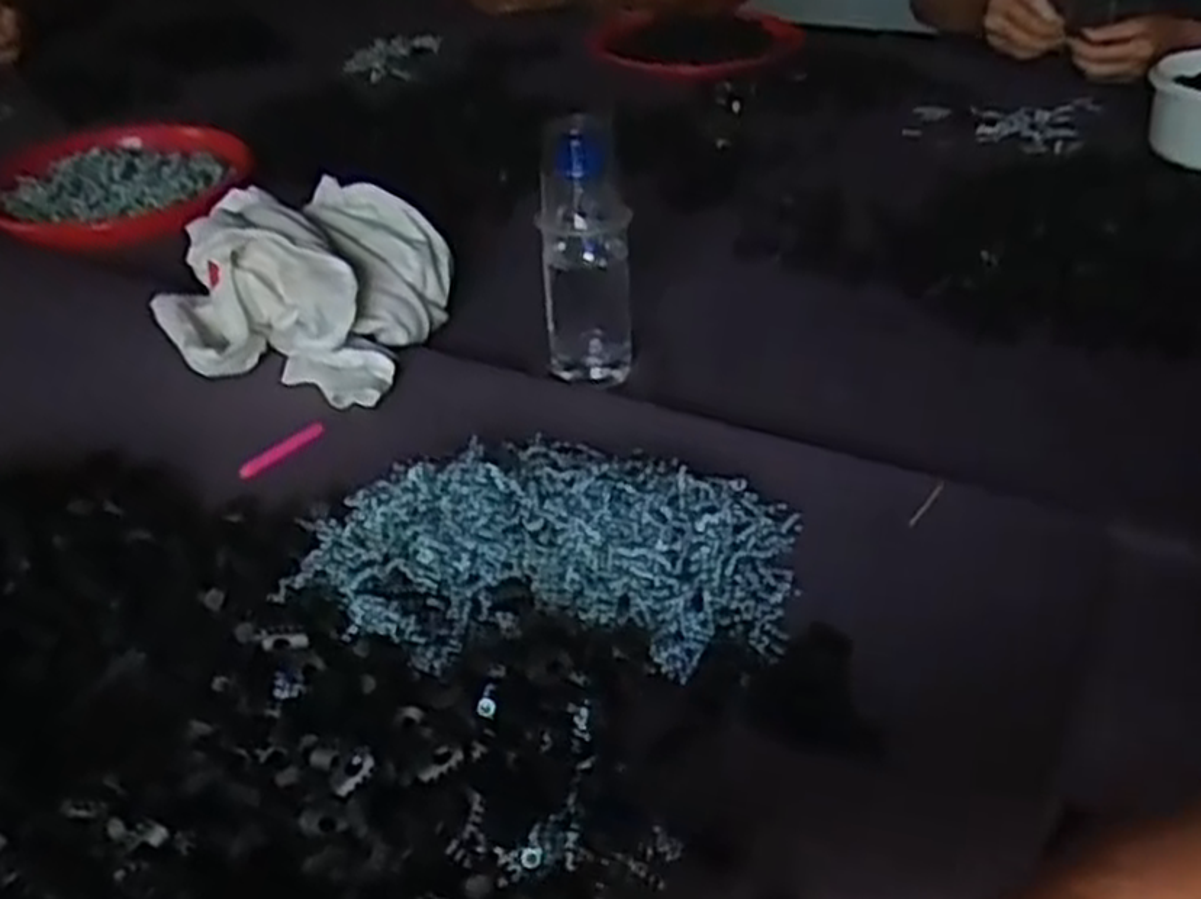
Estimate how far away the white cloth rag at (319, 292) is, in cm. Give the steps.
Edges: (152, 297), (449, 297)
Real size ≈ 21.5 cm
Size in the image = 449 - 152 = 297 px
Focal length ≈ 1160 px
Depth = focal length × real size / size in the image = 1160 × 21.5 / 297 = 84.0 cm
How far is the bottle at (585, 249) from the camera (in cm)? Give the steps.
Edges: (585, 114), (583, 381)
Real size ≈ 18.1 cm
Size in the image = √((585 - 583)² + (381 - 114)²) = 267 px
Depth = focal length × real size / size in the image = 1160 × 18.1 / 267 = 78.6 cm
